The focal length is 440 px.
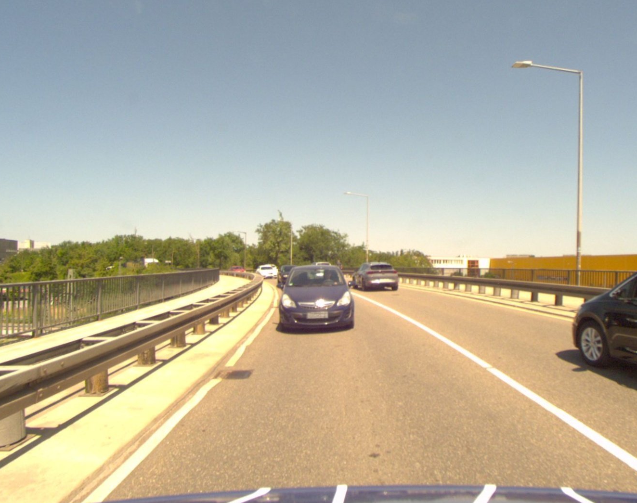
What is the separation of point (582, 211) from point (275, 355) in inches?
539

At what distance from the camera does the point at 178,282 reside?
1721 cm

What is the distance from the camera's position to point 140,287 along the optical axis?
13.1 meters

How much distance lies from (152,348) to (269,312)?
8.82 meters

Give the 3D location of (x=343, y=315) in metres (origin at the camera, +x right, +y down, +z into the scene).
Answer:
(0.56, 1.35, 9.23)

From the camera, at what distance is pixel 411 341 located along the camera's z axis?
28.7ft

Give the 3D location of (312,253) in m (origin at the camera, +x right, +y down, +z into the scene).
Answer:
(-0.71, 0.44, 75.45)

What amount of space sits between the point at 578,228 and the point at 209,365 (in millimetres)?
14631

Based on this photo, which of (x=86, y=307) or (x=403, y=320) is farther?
(x=403, y=320)

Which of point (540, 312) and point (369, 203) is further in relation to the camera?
point (369, 203)

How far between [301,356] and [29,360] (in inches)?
167

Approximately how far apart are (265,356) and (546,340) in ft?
18.3

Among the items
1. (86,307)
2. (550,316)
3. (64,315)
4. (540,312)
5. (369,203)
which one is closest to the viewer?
(64,315)

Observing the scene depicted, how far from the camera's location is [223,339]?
9.08 meters

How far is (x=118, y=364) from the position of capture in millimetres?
4895

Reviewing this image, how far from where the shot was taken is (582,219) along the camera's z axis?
15739 mm

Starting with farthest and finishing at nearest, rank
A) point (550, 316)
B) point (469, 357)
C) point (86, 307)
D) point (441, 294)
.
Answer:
1. point (441, 294)
2. point (550, 316)
3. point (86, 307)
4. point (469, 357)

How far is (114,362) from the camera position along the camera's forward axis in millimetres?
4616

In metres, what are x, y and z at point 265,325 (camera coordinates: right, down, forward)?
(-1.37, 1.95, 11.58)

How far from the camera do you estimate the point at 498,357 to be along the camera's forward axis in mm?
7206

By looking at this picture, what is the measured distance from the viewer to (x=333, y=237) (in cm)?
7505

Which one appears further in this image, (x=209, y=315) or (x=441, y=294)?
(x=441, y=294)

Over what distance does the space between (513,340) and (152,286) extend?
1067cm
